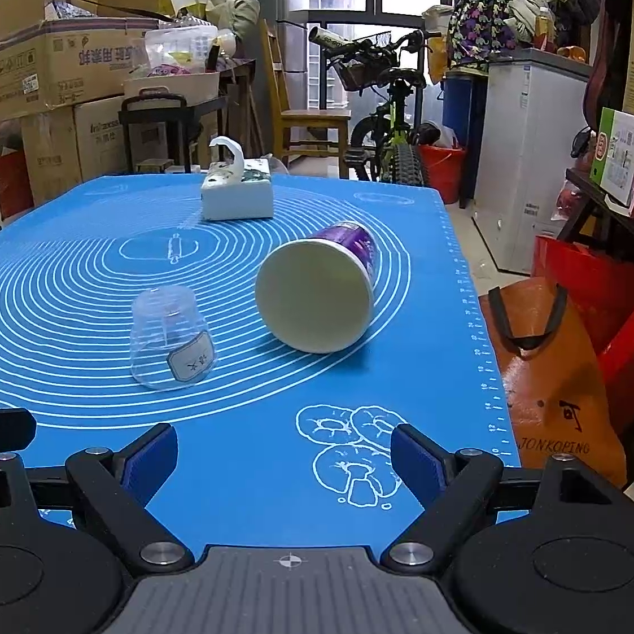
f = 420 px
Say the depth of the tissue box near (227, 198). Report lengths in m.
0.505 meters

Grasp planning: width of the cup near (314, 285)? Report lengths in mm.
79 millimeters

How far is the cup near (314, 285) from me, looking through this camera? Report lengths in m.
0.274 meters

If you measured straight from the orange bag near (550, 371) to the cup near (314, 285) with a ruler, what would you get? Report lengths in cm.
50.9 centimeters

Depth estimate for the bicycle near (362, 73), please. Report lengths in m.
1.342 meters

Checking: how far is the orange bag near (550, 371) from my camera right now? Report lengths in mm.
578 millimeters

